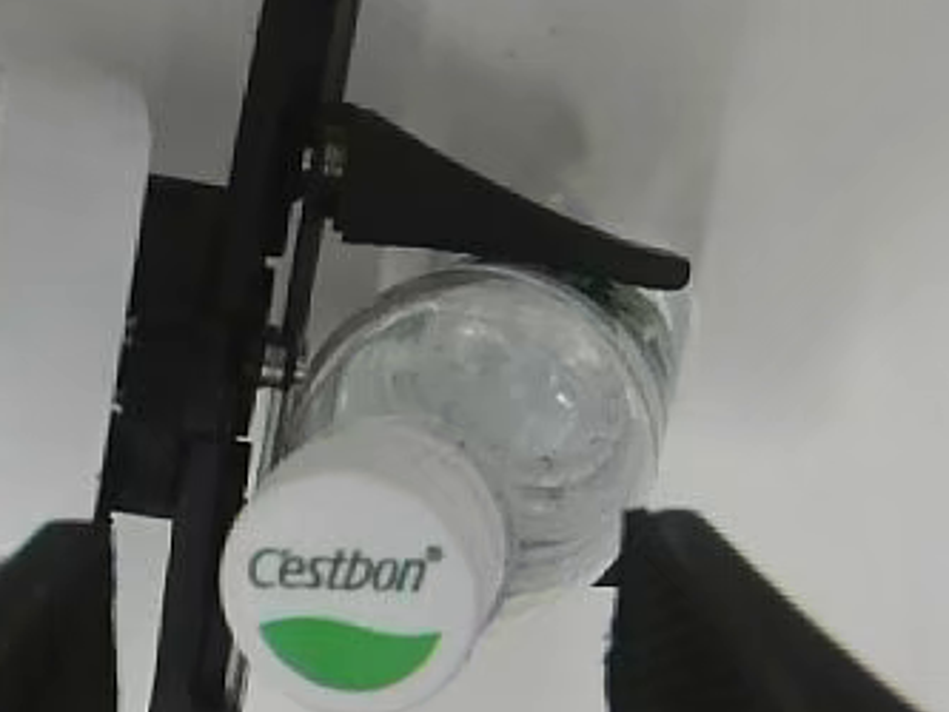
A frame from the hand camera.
Operator: What is the depth value of the bottle seen at (502, 391), in cm? No need to be exact. Leave out the unit.
Robot: 23
Operator: Distance from the end of the fingers to the cap seen at (351, 605), please. Give it in cm. No need to be exact. Leave out the unit.
Robot: 5
Operator: Align with the bottle seen at (502, 391): left or right?
Robot: right
